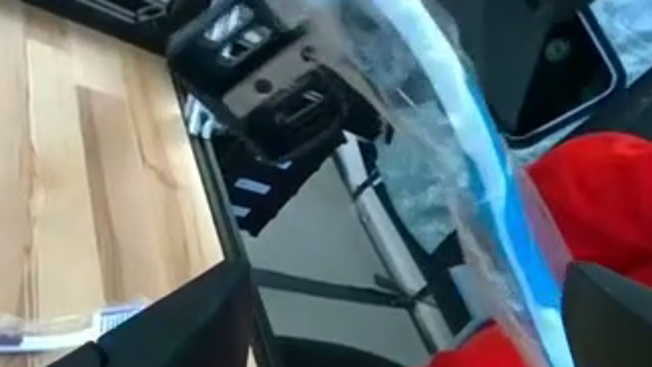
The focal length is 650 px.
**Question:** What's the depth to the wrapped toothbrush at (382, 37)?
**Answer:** About 11.4 centimetres

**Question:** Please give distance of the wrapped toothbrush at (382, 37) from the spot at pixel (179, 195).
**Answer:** About 38.4 centimetres

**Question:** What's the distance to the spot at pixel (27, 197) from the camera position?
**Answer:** About 38.5 centimetres

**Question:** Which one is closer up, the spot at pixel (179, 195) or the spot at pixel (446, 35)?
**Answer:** The spot at pixel (446, 35)

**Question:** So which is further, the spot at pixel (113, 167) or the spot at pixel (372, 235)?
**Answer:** The spot at pixel (372, 235)

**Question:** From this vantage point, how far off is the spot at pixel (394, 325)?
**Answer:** About 223.2 centimetres

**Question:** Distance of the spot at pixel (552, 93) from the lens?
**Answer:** About 22.5 centimetres

